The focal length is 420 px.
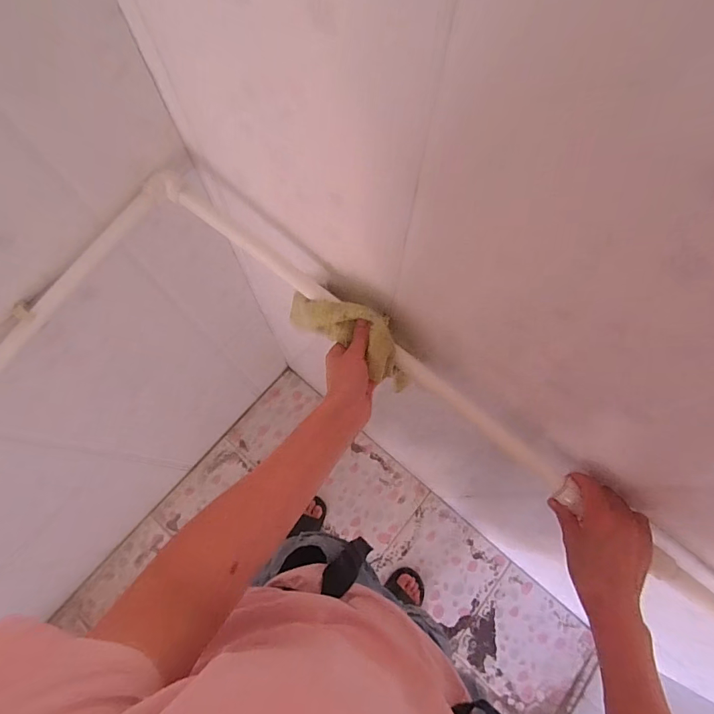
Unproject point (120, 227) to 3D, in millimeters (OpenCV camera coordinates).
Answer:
(-290, -159, 514)

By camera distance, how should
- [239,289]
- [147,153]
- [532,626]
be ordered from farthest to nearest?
1. [532,626]
2. [239,289]
3. [147,153]

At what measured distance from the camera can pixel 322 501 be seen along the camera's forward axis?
122.6 cm

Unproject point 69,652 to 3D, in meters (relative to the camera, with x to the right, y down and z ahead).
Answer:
(-0.143, 0.147, 0.209)

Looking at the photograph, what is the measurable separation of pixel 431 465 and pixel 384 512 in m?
0.196

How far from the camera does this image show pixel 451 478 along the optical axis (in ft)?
4.115

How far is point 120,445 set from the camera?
86.8 cm

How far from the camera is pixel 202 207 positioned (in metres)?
0.516

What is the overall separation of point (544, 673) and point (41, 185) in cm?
145.5

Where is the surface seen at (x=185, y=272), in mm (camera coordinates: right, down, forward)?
(-284, -140, 694)

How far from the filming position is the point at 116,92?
44.3cm

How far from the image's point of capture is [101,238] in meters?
0.501

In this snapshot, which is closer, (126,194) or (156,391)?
(126,194)

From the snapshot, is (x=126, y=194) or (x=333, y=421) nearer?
(x=333, y=421)

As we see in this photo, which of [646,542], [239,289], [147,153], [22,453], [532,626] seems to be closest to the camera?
[646,542]

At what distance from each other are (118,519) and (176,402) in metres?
0.289

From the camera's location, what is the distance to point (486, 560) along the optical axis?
1199 mm

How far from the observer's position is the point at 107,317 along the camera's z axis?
1.992 feet

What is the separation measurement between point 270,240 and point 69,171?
22.2 centimetres

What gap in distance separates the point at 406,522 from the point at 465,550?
181 mm

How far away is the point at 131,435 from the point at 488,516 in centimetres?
97.2

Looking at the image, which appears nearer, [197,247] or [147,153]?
[147,153]

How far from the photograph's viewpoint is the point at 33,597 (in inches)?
31.42
